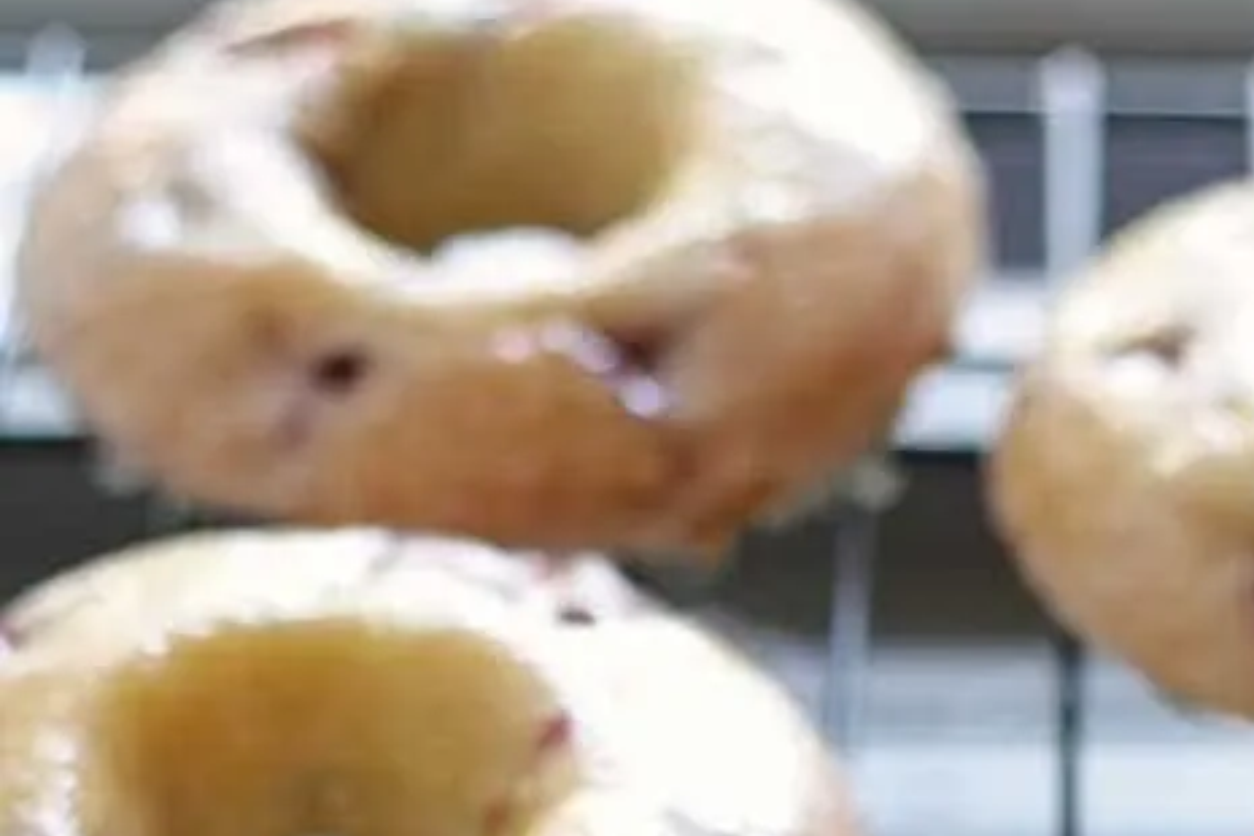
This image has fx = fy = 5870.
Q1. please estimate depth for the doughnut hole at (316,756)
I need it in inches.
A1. Close to 17.7 inches.

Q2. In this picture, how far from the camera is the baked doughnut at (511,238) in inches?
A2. Roughly 20.5 inches.

